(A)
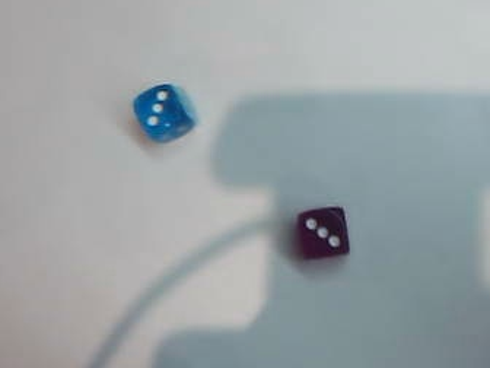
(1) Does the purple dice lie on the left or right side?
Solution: Right
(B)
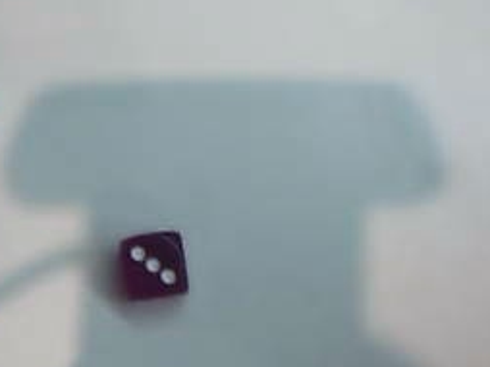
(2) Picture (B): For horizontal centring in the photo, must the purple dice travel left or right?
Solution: Right
